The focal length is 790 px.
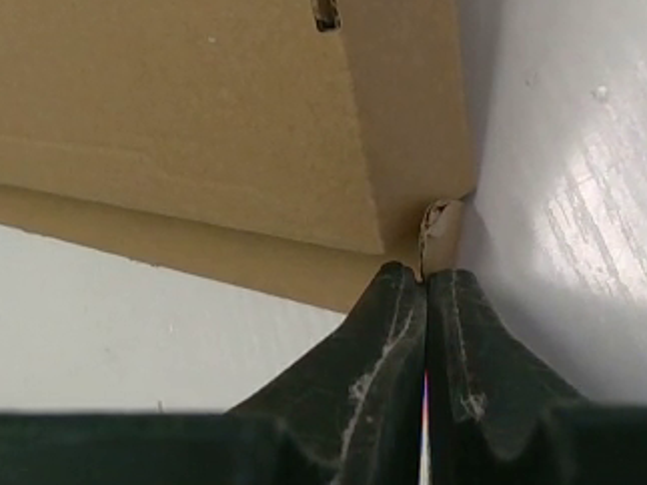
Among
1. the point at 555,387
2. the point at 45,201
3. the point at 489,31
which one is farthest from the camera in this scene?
the point at 45,201

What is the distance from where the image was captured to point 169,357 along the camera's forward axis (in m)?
0.222

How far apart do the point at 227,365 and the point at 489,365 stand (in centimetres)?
12.3

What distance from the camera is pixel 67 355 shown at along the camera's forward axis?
0.830ft

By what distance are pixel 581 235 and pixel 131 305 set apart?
137 mm

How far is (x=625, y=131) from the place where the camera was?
5.49 inches

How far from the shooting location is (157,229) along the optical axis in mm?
222

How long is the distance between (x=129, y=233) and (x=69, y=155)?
0.036 metres

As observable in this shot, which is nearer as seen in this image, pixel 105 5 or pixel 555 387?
pixel 555 387

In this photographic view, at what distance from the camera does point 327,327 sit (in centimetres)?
18.6

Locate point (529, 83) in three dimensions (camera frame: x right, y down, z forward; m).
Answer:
(0.042, -0.032, 0.153)

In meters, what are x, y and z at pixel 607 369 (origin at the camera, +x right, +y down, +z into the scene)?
(0.052, 0.023, 0.140)

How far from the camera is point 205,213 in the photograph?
17.4 centimetres

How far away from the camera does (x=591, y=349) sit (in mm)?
142

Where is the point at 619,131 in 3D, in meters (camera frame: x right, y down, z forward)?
(0.055, -0.021, 0.140)

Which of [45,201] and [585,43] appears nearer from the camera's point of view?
[585,43]

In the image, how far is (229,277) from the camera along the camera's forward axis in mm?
206

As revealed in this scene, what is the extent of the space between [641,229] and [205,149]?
0.087 m

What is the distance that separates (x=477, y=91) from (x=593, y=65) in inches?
1.03

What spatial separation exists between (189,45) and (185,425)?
12.9 cm

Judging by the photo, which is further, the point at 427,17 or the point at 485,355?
the point at 427,17

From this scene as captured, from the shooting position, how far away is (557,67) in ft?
0.490

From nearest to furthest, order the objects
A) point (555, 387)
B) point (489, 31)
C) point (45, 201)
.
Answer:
1. point (555, 387)
2. point (489, 31)
3. point (45, 201)
